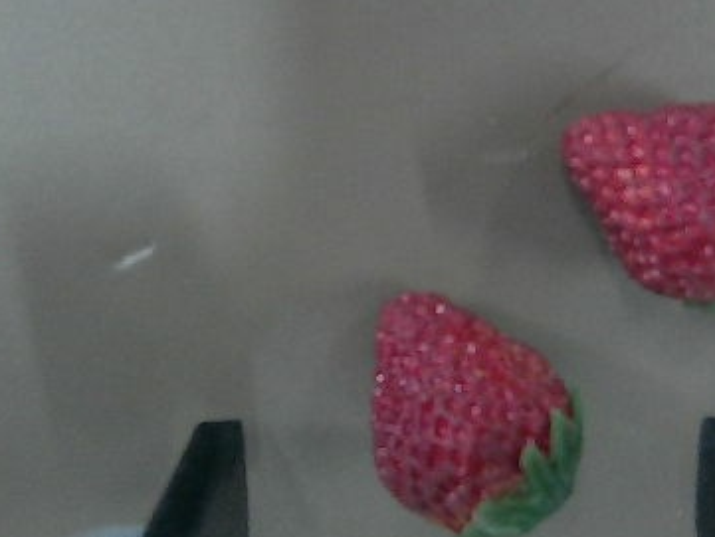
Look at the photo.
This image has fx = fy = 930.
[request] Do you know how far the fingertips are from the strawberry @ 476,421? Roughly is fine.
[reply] 3 cm
